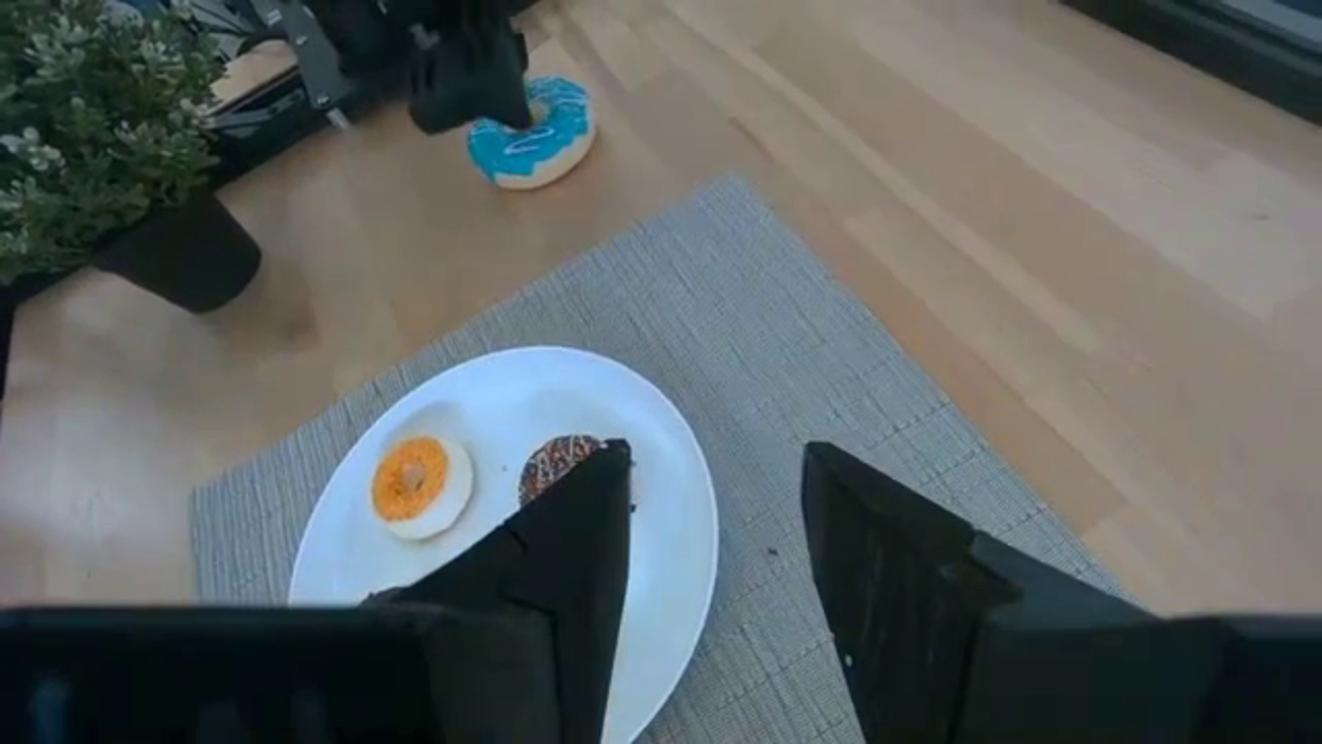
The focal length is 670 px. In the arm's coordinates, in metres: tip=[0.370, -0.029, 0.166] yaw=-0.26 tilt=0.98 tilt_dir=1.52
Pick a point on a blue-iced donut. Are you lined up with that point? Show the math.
Blue-iced donut: pixel (525, 158)
Going straight down, the gripper lands at: (827, 672)
Offset right in the picture ≈ -0.140 m
Offset up in the picture ≈ 0.292 m
Picture right, in the arm's axes = (cos(yaw), sin(yaw)) = (cos(-0.26), sin(-0.26)) = (0.966, -0.257)
Picture up, in the arm's axes = (-sin(yaw), cos(yaw)) = (0.257, 0.966)
Move = offset right × picture right + offset up × picture up = -0.140 × (0.966, -0.257) + 0.292 × (0.257, 0.966) = (-0.060, 0.318) m
Goal = tip + move = (0.370, -0.029) + (-0.060, 0.318) = (0.310, 0.289) m
Distance to move = √((-0.060)² + 0.318²) = 0.324 m
Lined up (within 0.02 m)? 0.324 ≥ 0.02, so no
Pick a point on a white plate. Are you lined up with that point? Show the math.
White plate: pixel (521, 395)
Going straight down, the gripper lands at: (827, 672)
Offset right in the picture ≈ -0.133 m
Offset up in the picture ≈ 0.133 m
Picture right, in the arm's axes = (cos(yaw), sin(yaw)) = (cos(-0.26), sin(-0.26)) = (0.966, -0.257)
Picture up, in the arm's axes = (-sin(yaw), cos(yaw)) = (0.257, 0.966)
Move = offset right × picture right + offset up × picture up = -0.133 × (0.966, -0.257) + 0.133 × (0.257, 0.966) = (-0.094, 0.163) m
Goal = tip + move = (0.370, -0.029) + (-0.094, 0.163) = (0.276, 0.134) m
Distance to move = √((-0.094)² + 0.163²) = 0.188 m
Lined up (within 0.02 m)? 0.188 ≥ 0.02, so no
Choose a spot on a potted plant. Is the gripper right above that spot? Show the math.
Potted plant: pixel (112, 207)
Going straight down, the gripper lands at: (827, 672)
Offset right in the picture ≈ -0.323 m
Offset up in the picture ≈ 0.216 m
Picture right, in the arm's axes = (cos(yaw), sin(yaw)) = (cos(-0.26), sin(-0.26)) = (0.966, -0.257)
Picture up, in the arm's axes = (-sin(yaw), cos(yaw)) = (0.257, 0.966)
Move = offset right × picture right + offset up × picture up = -0.323 × (0.966, -0.257) + 0.216 × (0.257, 0.966) = (-0.257, 0.292) m
Goal = tip + move = (0.370, -0.029) + (-0.257, 0.292) = (0.113, 0.263) m
Distance to move = √((-0.257)² + 0.292²) = 0.389 m
Lined up (within 0.02 m)? 0.389 ≥ 0.02, so no
